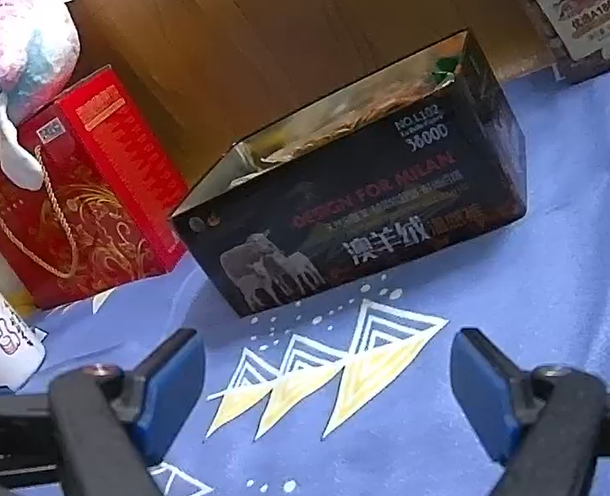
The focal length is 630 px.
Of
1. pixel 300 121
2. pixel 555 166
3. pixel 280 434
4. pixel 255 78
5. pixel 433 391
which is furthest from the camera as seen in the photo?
pixel 255 78

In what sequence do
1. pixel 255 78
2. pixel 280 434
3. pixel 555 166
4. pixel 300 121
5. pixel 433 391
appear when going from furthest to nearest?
pixel 255 78, pixel 300 121, pixel 555 166, pixel 280 434, pixel 433 391

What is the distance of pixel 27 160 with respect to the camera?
1.685ft

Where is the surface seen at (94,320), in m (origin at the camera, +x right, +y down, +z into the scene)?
(-0.192, 0.068, 0.549)

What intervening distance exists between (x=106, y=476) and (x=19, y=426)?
27 mm

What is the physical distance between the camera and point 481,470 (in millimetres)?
205

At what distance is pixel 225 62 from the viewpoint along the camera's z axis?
1.923 ft

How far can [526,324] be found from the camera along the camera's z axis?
250 millimetres

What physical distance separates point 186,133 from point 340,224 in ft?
1.13

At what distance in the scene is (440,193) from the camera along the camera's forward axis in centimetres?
31.8

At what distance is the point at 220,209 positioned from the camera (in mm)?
365

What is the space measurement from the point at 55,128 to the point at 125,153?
0.240 ft

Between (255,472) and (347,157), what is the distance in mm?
164

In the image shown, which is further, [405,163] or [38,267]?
[38,267]

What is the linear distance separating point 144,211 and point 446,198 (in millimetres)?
340

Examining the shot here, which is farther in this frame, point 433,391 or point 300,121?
point 300,121

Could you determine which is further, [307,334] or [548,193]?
[307,334]

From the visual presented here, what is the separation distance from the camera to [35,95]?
1.725 ft

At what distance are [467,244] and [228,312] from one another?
6.89 inches

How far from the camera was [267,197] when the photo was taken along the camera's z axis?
0.35 meters

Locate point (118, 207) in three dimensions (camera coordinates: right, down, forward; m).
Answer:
(-0.171, -0.035, 0.557)

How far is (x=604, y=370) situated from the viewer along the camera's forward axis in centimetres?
20.0

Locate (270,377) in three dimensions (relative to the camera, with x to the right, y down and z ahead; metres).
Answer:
(-0.019, 0.069, 0.333)
